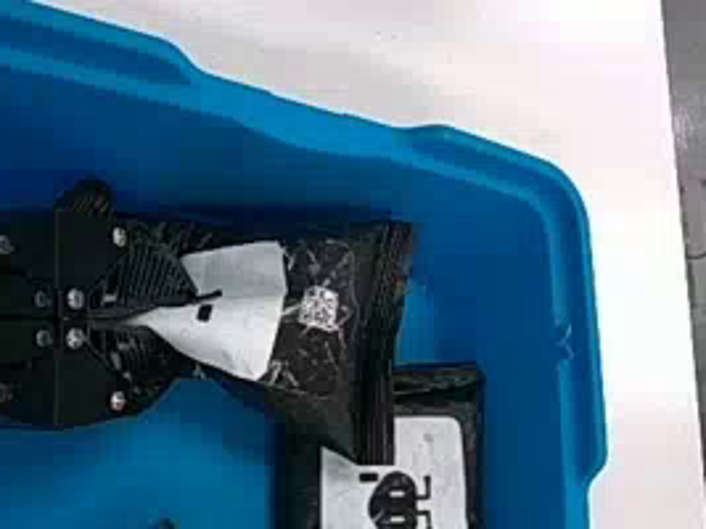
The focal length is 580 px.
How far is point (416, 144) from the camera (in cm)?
19.8
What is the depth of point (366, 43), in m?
0.278
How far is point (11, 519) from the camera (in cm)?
18.3
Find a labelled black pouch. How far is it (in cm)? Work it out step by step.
Location: (286, 334)
Opposite edges: (133, 320), (394, 343)
Apparent size = sqrt((394 - 133)^2 + (343 - 320)^2) = 262 px
Actual size ≈ 8.9 cm
Depth = focal length * actual size / apparent size = 580 * 8.9 / 262 = 19.7 cm
